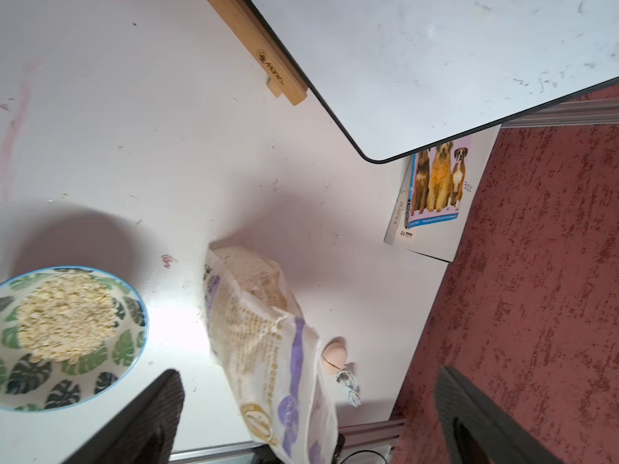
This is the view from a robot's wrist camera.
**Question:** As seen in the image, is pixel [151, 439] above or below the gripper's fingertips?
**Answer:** below

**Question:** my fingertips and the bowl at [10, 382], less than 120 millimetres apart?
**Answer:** no

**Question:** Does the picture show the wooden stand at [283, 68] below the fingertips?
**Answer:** no

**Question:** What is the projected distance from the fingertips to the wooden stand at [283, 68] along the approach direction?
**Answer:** approx. 248 millimetres

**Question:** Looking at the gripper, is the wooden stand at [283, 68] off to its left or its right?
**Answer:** left

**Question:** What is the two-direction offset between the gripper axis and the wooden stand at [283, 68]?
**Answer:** left by 25 millimetres, up by 91 millimetres

